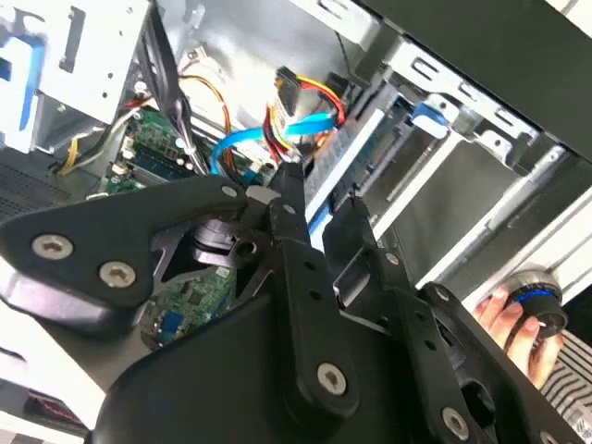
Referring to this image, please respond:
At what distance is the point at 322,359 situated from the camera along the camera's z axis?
0.066m

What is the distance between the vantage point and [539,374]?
0.437m

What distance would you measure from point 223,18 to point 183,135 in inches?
4.44

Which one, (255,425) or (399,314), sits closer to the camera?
(255,425)

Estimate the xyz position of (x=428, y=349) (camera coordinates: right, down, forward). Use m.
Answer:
(0.030, 0.029, 0.083)

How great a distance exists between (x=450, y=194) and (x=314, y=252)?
209 mm

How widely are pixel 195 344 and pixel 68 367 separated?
0.81 inches

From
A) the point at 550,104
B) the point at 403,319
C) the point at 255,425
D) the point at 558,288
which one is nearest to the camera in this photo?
the point at 255,425

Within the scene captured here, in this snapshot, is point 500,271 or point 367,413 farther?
point 500,271

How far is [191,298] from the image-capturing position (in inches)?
17.15

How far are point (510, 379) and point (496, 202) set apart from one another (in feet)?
0.476

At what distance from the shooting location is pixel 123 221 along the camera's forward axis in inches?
3.08

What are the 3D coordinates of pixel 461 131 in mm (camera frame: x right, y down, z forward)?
(84, -45, 184)

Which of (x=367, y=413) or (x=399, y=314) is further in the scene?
(x=399, y=314)

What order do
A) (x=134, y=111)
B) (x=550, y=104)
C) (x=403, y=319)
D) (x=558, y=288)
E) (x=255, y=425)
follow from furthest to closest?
(x=558, y=288) > (x=134, y=111) > (x=550, y=104) > (x=403, y=319) > (x=255, y=425)

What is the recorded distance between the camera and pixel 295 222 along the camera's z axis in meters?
0.115

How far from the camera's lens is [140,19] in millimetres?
156

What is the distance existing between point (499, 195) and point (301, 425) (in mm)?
205

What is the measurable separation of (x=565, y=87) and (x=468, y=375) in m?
0.131

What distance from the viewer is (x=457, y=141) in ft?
0.612

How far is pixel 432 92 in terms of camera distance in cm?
16.2

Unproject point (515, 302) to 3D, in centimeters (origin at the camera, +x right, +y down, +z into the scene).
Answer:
(25.0, 9.2, 41.0)

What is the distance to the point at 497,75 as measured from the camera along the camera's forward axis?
15.1cm
